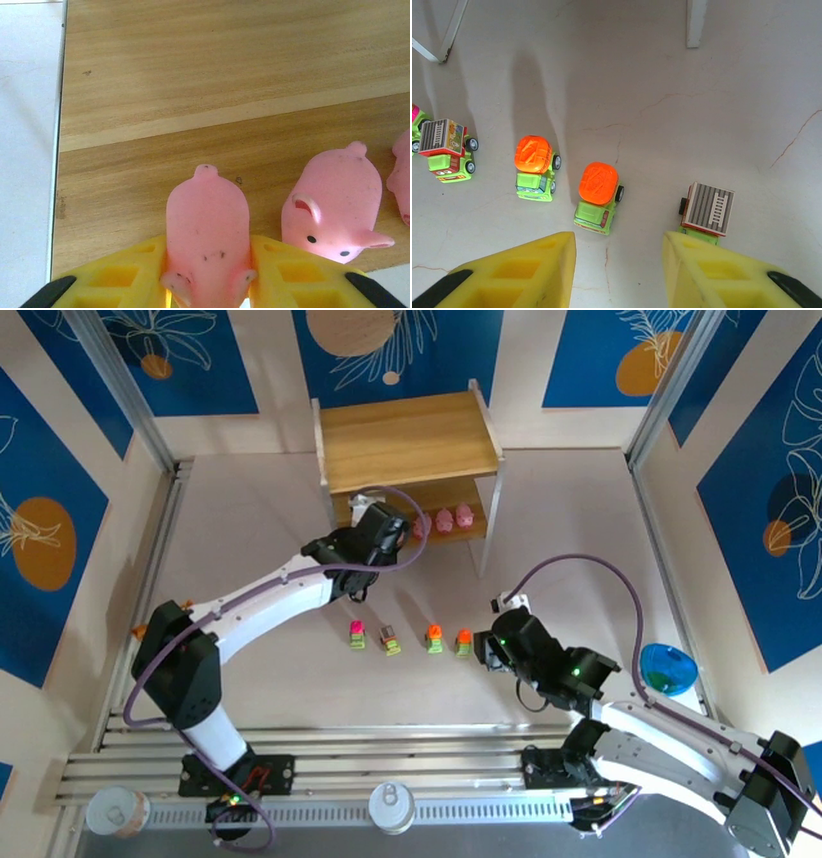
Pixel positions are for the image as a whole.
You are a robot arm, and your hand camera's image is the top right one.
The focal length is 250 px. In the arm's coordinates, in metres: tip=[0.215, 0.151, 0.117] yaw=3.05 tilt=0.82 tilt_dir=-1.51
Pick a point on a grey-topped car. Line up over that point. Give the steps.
Grey-topped car: at (707, 210)
Spot straight below the gripper: (640, 244)
Error right in the picture ≈ 0.045 m
Error up in the picture ≈ 0.019 m
Picture right, in the arm's axes = (cos(yaw), sin(yaw)) = (cos(3.05), sin(3.05)) = (-0.996, 0.091)
Picture up, in the arm's axes = (-sin(yaw), cos(yaw)) = (-0.091, -0.996)
Move = error right × picture right + error up × picture up = 0.045 × (-0.996, 0.091) + 0.019 × (-0.091, -0.996) = (-0.047, -0.015) m
Goal = tip + move = (0.215, 0.151) + (-0.047, -0.015) = (0.168, 0.136) m
Length of the move = √((-0.047)² + (-0.015)²) = 0.049 m
Lined up already (within 0.02 m)? 0.049 ≥ 0.02, so no
